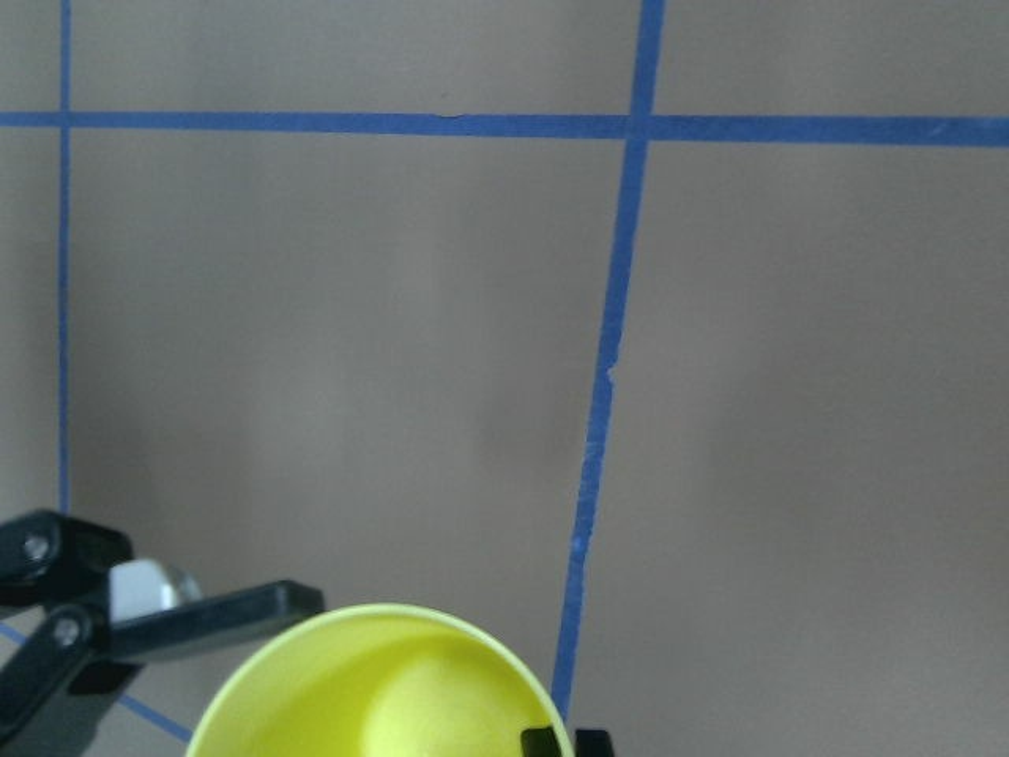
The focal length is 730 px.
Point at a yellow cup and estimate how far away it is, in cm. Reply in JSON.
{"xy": [369, 678], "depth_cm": 19.8}
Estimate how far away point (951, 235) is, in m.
0.256
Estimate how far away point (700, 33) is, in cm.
28.8
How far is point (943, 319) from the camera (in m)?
0.260
